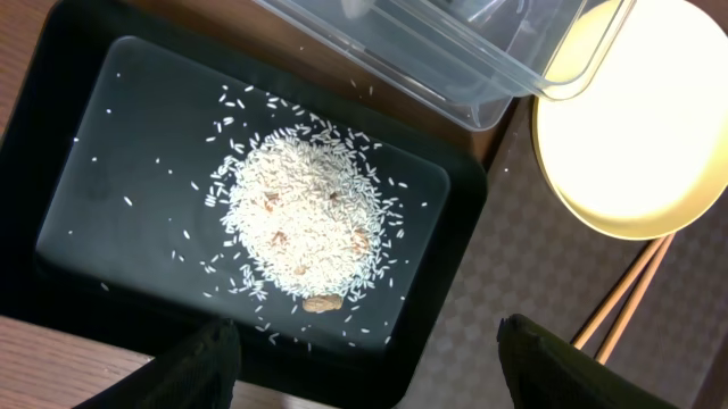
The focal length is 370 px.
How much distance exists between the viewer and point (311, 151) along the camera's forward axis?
0.258m

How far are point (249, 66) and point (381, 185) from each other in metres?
0.118

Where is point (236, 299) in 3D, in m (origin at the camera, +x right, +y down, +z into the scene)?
(-0.092, 0.067, 0.260)

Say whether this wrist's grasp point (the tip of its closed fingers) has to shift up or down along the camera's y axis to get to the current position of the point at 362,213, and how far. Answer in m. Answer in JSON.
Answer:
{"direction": "up", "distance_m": 0.028}

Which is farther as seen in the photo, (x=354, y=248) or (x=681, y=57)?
(x=681, y=57)

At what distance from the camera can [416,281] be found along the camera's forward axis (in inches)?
11.05

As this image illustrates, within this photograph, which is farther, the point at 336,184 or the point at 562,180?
the point at 562,180

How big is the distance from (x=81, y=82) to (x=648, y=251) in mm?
437

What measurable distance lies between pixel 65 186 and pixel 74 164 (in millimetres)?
16

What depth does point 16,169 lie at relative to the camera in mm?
210

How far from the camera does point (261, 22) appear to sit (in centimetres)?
24.7

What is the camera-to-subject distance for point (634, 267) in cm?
30.9

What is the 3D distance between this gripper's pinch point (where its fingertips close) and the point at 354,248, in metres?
0.173

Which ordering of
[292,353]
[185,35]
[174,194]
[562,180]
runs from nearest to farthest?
[185,35] < [174,194] < [292,353] < [562,180]

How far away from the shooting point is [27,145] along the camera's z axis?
8.30 inches

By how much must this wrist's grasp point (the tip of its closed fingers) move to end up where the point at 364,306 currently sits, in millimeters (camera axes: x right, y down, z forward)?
(-1, 42, 181)

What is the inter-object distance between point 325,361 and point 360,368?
1.07 inches

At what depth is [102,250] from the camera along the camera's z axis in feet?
0.799

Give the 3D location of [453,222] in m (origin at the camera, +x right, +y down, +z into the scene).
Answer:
(0.063, 0.012, 0.269)

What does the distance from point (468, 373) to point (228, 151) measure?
0.250m

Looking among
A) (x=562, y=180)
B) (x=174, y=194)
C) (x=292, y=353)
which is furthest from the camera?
(x=562, y=180)

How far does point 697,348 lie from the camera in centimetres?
33.2

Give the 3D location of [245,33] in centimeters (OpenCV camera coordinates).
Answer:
(-8.2, -11.5, 24.6)

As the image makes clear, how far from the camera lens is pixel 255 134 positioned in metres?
0.252

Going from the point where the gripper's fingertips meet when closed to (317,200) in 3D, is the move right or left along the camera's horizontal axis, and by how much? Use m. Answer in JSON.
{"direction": "left", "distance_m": 0.033}

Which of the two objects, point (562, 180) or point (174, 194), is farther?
point (562, 180)

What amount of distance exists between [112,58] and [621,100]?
37.3 centimetres
